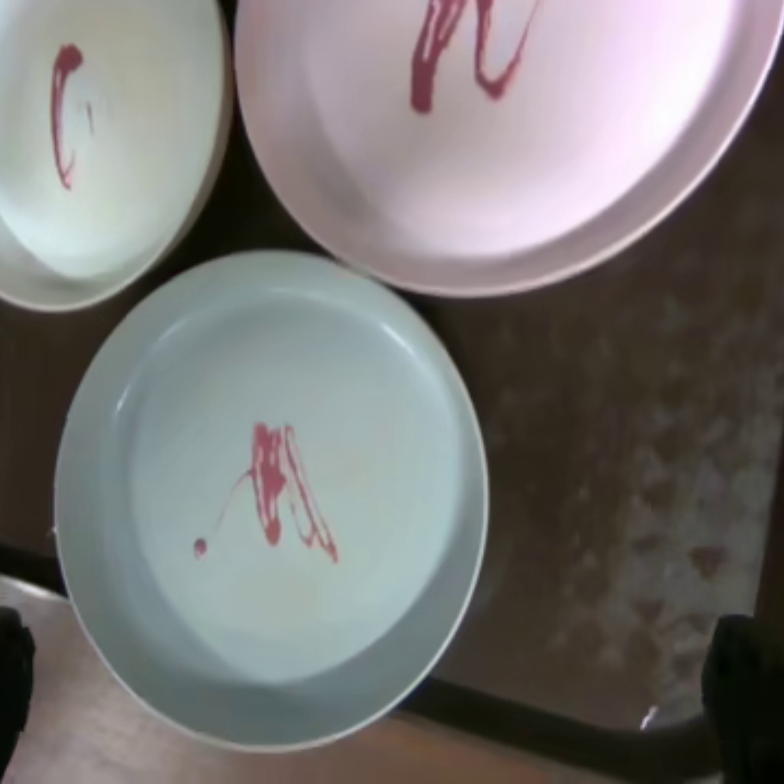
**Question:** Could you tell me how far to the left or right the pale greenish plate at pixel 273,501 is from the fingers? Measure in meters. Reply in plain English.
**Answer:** The lateral move that lines the hand up with the pale greenish plate at pixel 273,501 is 0.04 m left.

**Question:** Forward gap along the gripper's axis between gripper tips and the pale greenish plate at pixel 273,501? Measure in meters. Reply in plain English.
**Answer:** The remaining forward travel before the fingers are even with the pale greenish plate at pixel 273,501 is 0.17 m.

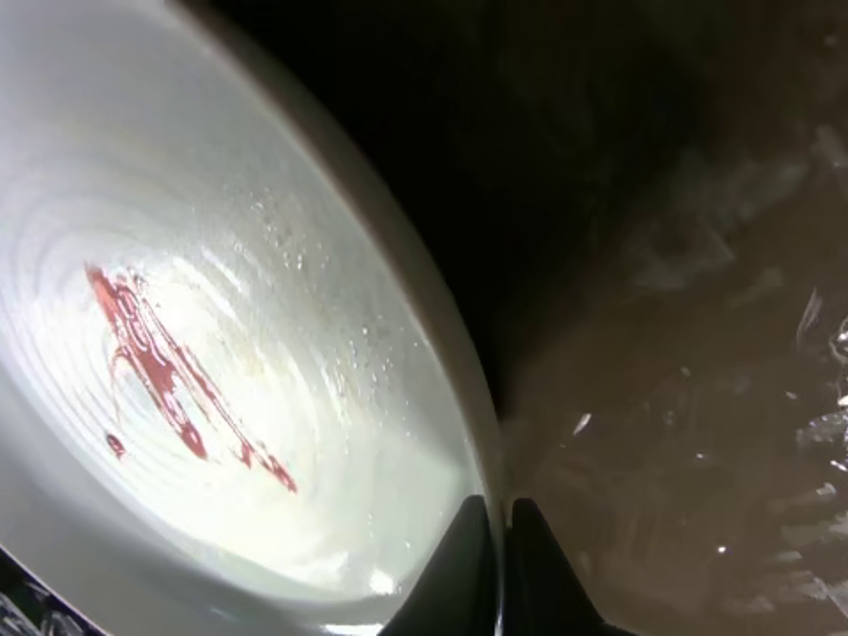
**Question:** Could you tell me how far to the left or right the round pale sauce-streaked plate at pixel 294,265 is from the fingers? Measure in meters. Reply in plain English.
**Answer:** The lateral move that lines the hand up with the round pale sauce-streaked plate at pixel 294,265 is 0.03 m left.

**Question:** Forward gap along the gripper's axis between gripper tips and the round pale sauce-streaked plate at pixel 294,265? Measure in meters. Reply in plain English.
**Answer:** The remaining forward travel before the fingers are even with the round pale sauce-streaked plate at pixel 294,265 is 0.02 m.

